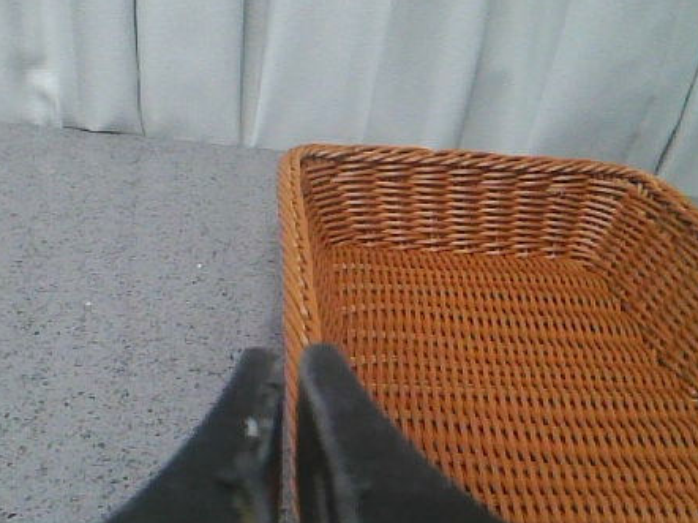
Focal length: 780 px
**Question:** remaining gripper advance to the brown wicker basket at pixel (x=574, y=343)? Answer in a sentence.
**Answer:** In the pointing direction, the distance still to close between the jaws and the brown wicker basket at pixel (x=574, y=343) is 263 mm.

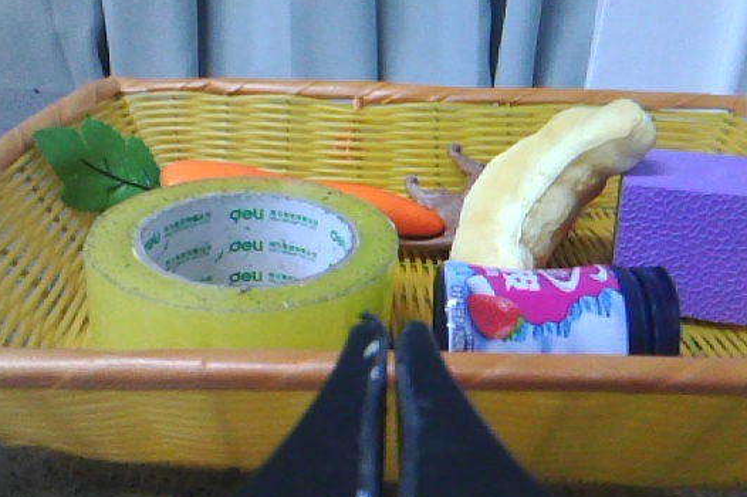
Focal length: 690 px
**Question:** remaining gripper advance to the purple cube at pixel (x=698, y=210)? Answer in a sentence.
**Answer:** In the pointing direction, the distance still to close between the jaws and the purple cube at pixel (x=698, y=210) is 171 mm.

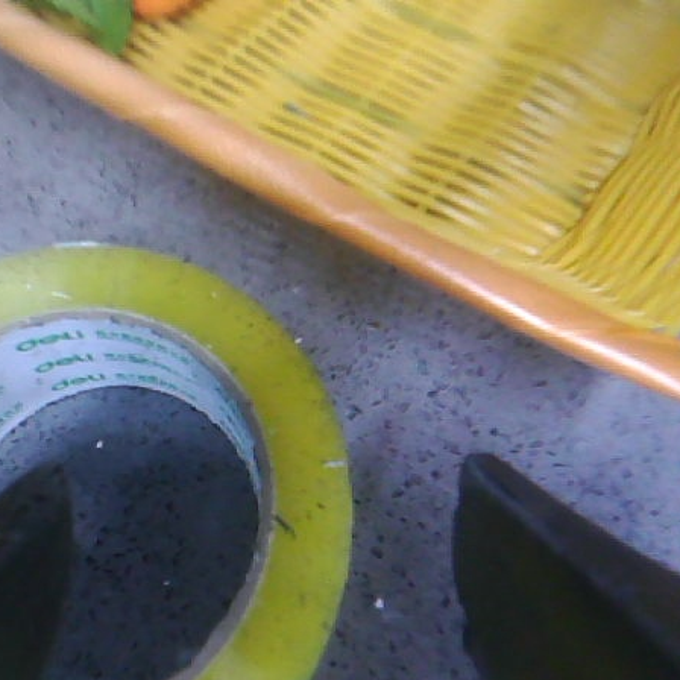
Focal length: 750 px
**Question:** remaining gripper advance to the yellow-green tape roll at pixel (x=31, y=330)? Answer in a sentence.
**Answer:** In the pointing direction, the distance still to close between the jaws and the yellow-green tape roll at pixel (x=31, y=330) is 52 mm.

